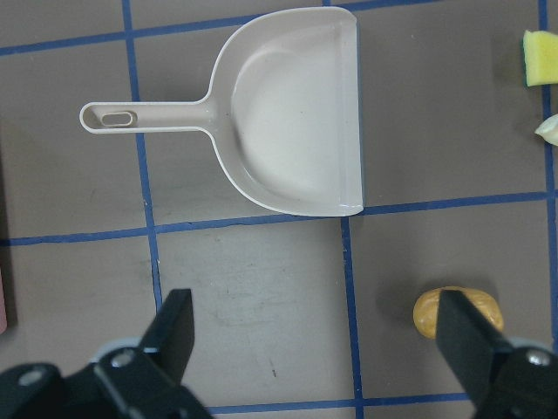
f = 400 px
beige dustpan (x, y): (x=289, y=149)
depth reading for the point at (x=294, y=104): 503 mm
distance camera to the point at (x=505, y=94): 484 mm
